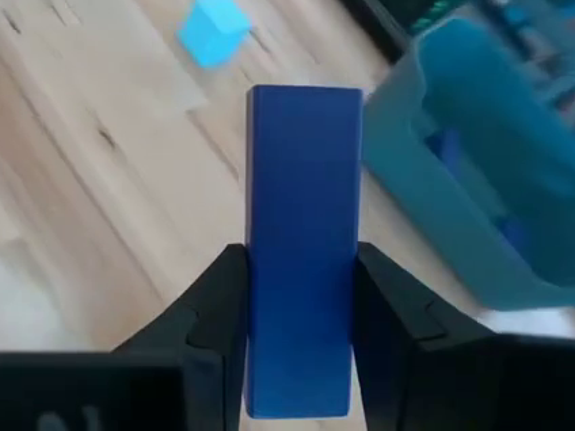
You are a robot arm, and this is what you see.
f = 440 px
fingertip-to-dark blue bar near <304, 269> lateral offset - 2 mm right
